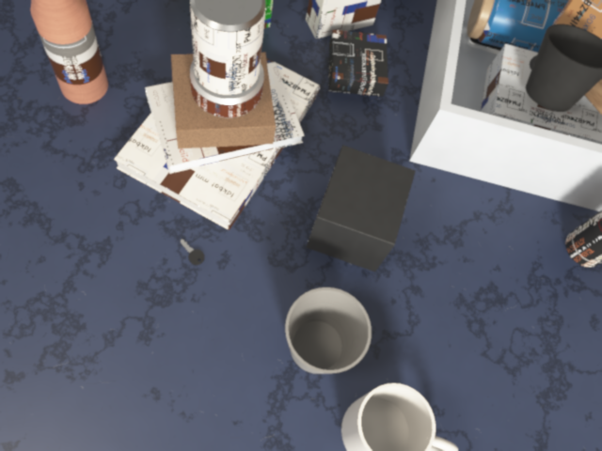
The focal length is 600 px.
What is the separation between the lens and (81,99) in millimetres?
763

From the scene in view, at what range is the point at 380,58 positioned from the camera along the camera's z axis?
82.6 cm

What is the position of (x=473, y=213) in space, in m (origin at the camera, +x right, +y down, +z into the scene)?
(0.227, -0.015, 0.781)

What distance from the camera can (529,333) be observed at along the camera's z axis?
72.4 centimetres

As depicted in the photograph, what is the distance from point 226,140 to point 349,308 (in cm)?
25.0

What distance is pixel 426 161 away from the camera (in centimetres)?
79.3

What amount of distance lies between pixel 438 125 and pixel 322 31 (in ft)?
0.817

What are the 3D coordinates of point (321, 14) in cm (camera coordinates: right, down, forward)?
(2.8, -29.1, 82.0)

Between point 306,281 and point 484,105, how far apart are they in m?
0.360

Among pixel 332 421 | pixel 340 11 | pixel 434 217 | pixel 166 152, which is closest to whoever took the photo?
pixel 332 421

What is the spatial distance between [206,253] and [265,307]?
9.7cm

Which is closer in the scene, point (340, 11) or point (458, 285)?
point (458, 285)

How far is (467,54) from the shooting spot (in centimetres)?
88.6

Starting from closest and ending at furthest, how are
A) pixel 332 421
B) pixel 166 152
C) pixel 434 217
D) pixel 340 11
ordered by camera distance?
pixel 332 421 → pixel 166 152 → pixel 434 217 → pixel 340 11

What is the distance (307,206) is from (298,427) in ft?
0.875

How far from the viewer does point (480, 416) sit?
676mm

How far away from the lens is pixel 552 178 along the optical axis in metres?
0.763

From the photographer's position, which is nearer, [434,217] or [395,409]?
[395,409]

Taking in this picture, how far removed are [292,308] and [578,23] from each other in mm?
541

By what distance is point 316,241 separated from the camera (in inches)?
27.80

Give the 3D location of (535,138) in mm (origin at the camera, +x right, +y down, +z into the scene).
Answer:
(276, -102, 701)

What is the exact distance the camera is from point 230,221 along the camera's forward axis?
709mm
